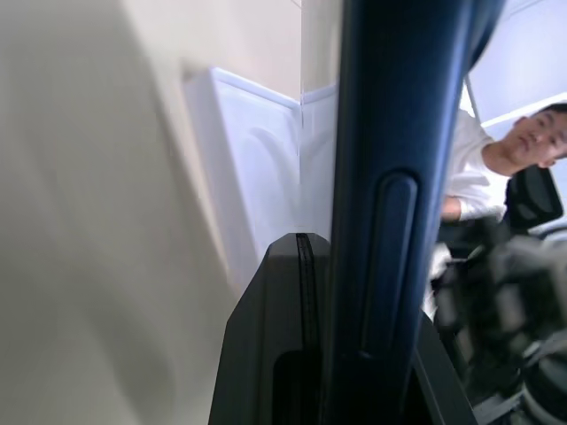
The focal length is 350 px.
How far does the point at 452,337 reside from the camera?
173 mm

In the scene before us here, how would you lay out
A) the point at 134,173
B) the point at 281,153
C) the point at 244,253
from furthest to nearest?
the point at 281,153
the point at 244,253
the point at 134,173

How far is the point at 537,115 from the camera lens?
97.7 centimetres

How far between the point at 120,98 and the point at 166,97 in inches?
0.97

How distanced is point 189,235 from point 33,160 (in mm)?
62

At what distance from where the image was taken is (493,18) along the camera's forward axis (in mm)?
46

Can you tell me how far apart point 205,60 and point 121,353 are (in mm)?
147

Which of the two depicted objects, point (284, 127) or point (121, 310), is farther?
point (284, 127)

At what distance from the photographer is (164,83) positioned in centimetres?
15.7

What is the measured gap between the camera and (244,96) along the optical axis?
0.204 m

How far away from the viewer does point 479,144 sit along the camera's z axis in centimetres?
103.8

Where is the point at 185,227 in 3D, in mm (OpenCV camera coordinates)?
(-41, 6, 147)

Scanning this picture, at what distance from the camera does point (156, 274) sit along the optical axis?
0.419 feet

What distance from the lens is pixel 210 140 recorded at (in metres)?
0.171

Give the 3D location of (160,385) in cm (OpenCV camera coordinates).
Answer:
(-4.1, 5.8, 11.6)

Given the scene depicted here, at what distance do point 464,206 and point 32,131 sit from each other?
1.069m

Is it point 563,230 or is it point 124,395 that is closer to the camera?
point 124,395

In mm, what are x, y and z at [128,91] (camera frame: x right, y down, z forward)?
(-63, -49, 139)

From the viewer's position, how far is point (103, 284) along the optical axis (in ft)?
0.361

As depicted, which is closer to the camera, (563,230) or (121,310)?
(121,310)

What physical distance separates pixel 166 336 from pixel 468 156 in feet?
3.633

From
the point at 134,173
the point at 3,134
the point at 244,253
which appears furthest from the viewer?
the point at 244,253
